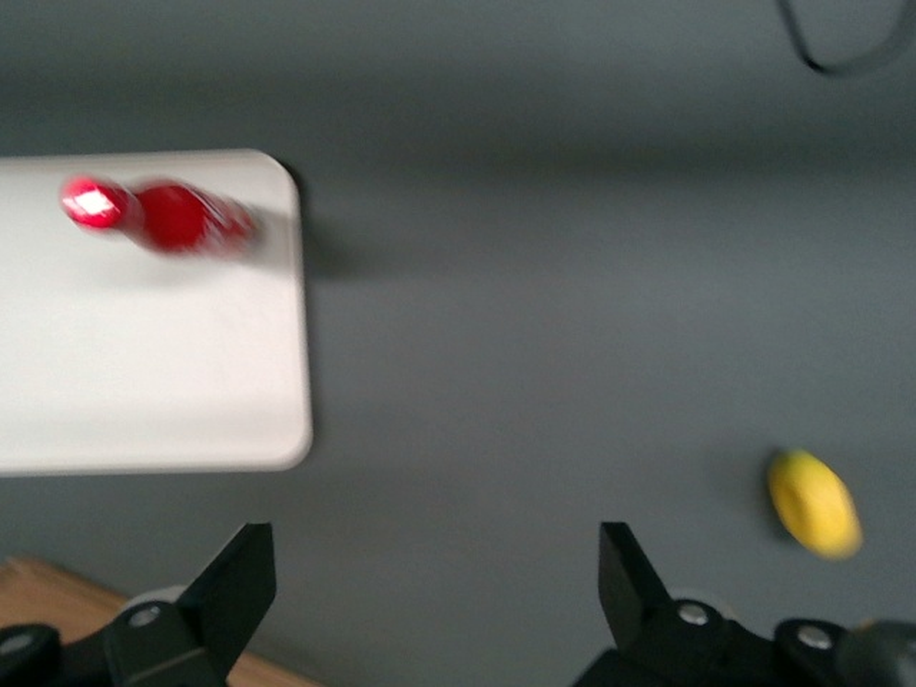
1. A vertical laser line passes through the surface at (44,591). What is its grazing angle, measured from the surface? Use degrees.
2 degrees
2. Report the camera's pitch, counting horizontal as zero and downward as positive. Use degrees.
84 degrees
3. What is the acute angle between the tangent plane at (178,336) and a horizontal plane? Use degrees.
0 degrees
